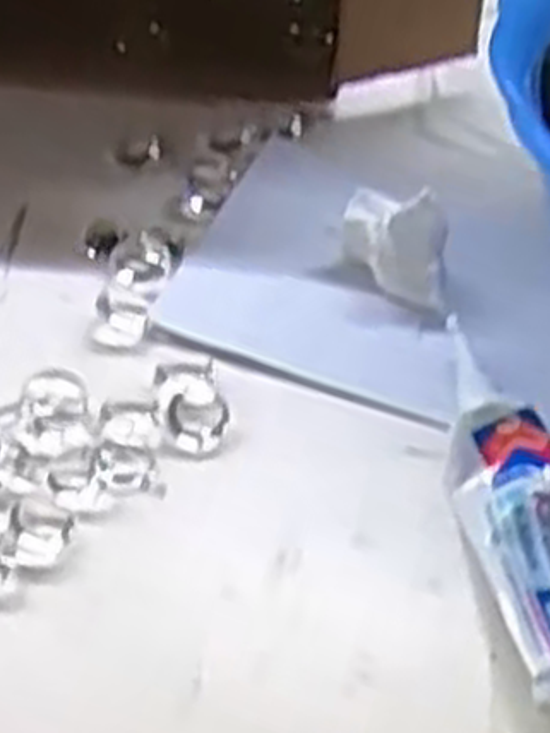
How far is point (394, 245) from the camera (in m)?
0.48
